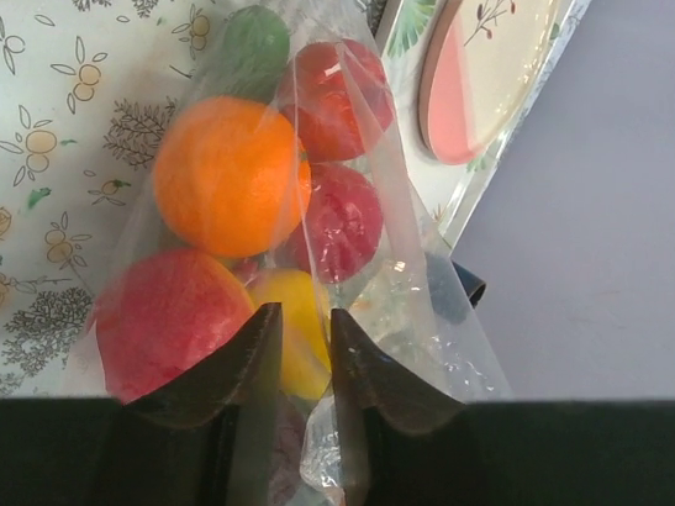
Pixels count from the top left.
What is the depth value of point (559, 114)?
667 millimeters.
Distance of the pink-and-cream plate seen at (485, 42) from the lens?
426 millimeters.
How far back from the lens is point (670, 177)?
608 millimeters.
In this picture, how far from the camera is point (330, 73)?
222 millimeters.
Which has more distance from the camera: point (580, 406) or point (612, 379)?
Point (612, 379).
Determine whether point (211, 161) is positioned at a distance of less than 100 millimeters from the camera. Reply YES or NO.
NO.
